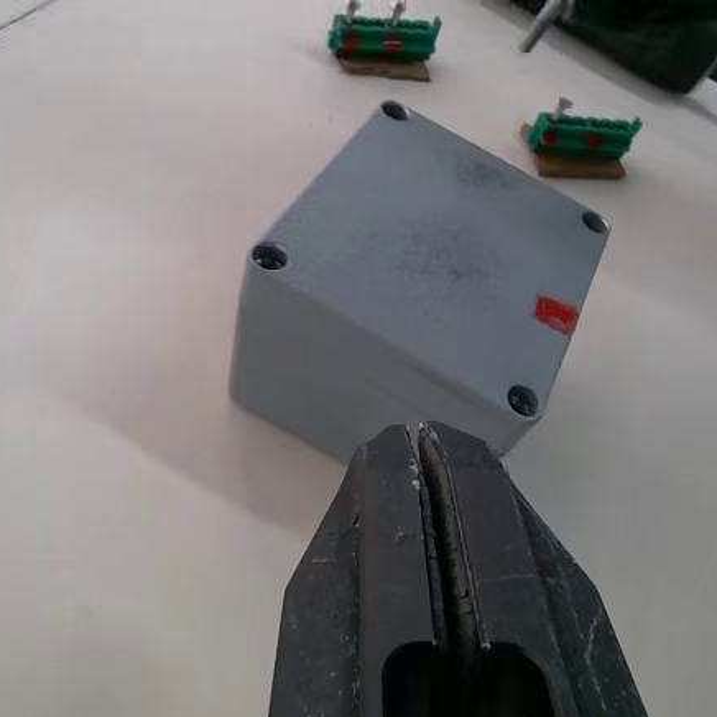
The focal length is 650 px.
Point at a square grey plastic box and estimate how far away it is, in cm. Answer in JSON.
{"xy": [415, 291], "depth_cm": 14.3}
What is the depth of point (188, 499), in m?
0.163
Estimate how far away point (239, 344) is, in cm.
15.7
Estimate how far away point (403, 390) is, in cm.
14.3
